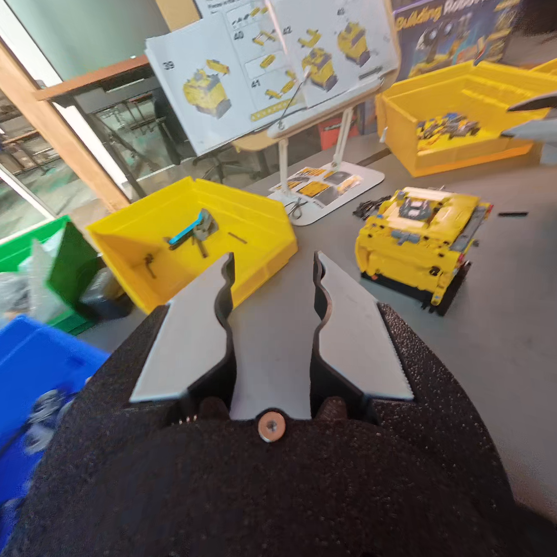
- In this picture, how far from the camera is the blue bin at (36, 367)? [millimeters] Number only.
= 300
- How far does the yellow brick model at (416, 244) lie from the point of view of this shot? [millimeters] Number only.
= 213
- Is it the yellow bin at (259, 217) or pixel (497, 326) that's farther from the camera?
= yellow bin at (259, 217)
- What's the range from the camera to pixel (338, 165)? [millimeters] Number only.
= 525
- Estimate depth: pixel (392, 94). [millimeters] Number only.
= 570
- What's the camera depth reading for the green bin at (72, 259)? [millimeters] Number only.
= 429
